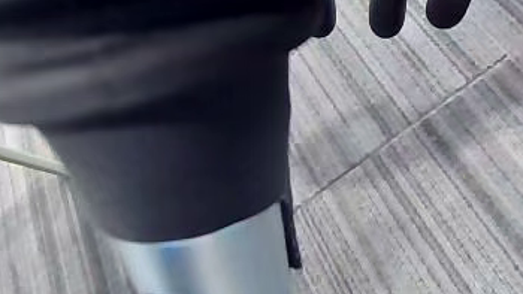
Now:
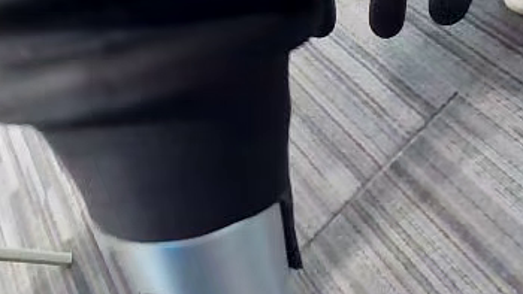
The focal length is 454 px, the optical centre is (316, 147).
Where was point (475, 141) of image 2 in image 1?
[518, 110]
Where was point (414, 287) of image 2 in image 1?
[426, 251]
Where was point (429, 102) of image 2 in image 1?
[474, 61]
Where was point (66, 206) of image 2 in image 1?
hidden
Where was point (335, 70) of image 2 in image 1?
hidden
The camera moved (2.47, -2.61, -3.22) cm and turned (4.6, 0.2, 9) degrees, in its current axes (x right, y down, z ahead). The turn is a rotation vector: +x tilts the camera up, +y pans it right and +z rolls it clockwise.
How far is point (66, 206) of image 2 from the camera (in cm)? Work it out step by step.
Same point in image 1: hidden, so can't triangulate
Estimated depth ≈ 83.3 cm
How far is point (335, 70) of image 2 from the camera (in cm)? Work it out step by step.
Same point in image 1: hidden, so can't triangulate
Estimated depth ≈ 66.0 cm
